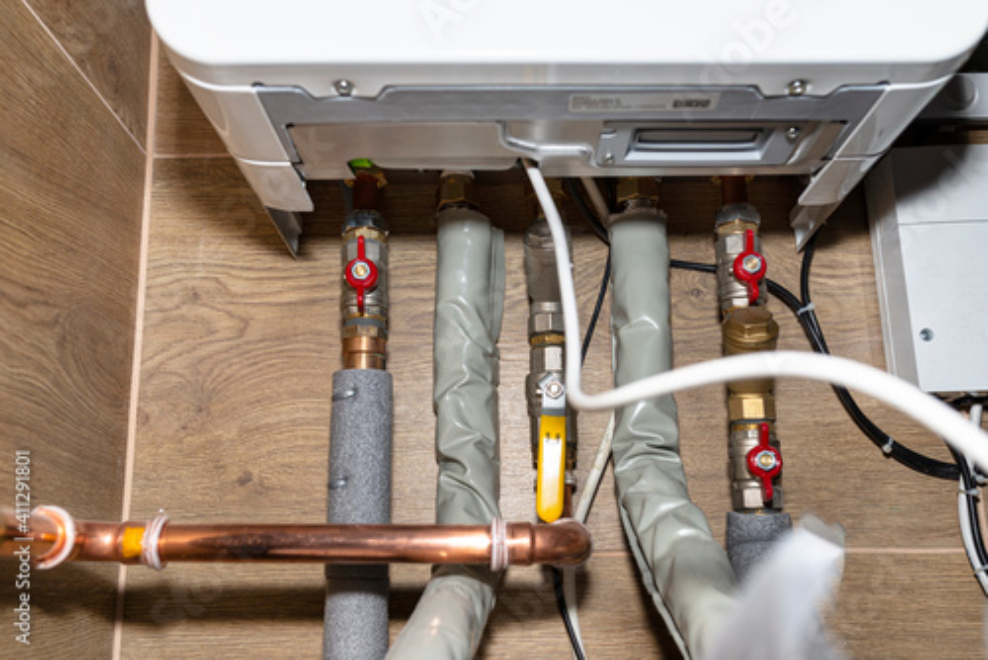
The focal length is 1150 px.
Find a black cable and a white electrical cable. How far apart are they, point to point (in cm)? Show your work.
Black cable: at (817, 346), depth ~ 87.4 cm
White electrical cable: at (595, 473), depth ~ 85.1 cm
Gap across the image ~ 19.4 cm
Depth gap = 87.4 - 85.1 = 2.3 cm
Total distance = sqrt(gap across the image**2 + depth gap**2) = sqrt(19.4**2 + 2.3**2) = 19.5 cm
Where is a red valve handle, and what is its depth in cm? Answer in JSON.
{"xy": [759, 467], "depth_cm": 80.8}
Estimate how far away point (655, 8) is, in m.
0.638
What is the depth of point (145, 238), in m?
0.913
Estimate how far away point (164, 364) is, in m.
0.895
